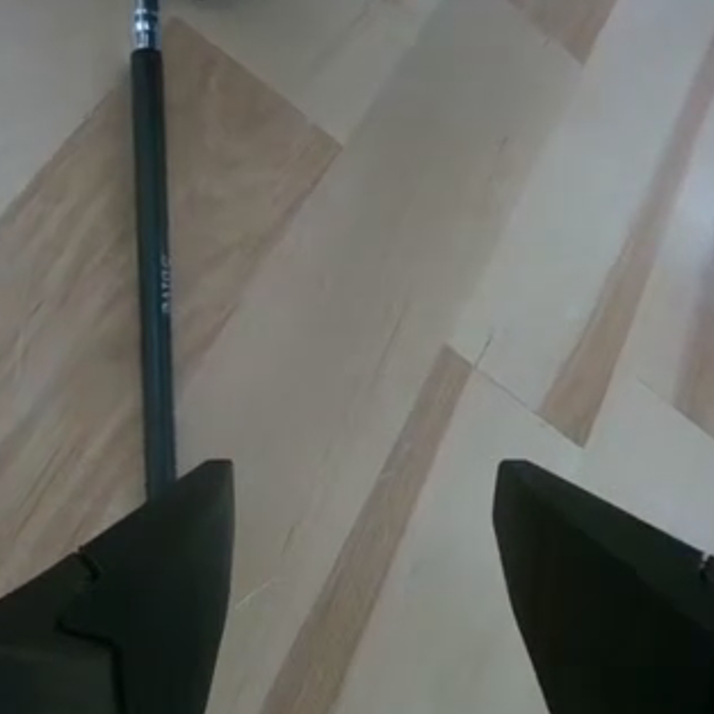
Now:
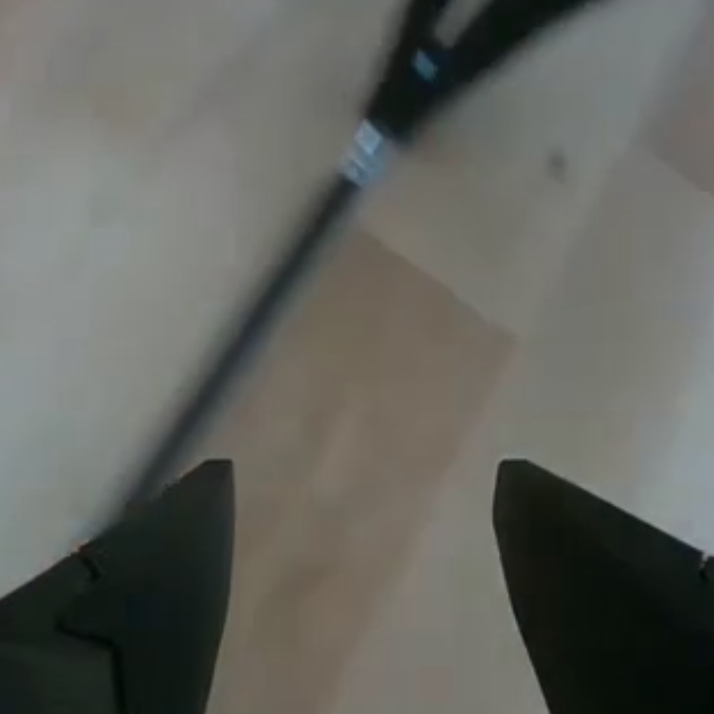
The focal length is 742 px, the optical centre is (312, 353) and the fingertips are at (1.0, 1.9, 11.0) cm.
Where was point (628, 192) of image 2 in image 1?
[461, 19]
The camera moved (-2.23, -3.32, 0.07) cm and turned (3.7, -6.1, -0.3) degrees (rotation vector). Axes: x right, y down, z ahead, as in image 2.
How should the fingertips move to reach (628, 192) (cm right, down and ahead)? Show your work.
Match in image 1: (461, 19)
Lens distortion: small
Without the rotation = (461, 19) rotated by (-3.7, 6.1, 0.3) degrees = (542, 68)
Disparity in y = 68 - 192 = -124 px
Pixels from centre = 68 - 353 = -285 px
Depth = (focal length * move down - pixels from centre * move ahead) / disparity = (742 * (-3.32) - (-285) * 0.07) / (-124) = (-2463.44 - (-19.95)) / (-124) = -2443.49 / (-124) = 19.7 cm
Right of the camera = (x - centre x) * depth / focal length = (628 - 312) * 19.7 / 742 = 8.4 cm
Down from the camera = (y - centre y) * depth / focal length = (192 - 353) * 19.7 / 742 = -4.3 cm
Offset = (right, down, depth) - fingertips = (8.4, -4.3, 19.7) - (1.0, 1.9, 11.0) = (7.4, -6.2, 8.7) cm
Is that point where the fingertips would close? no
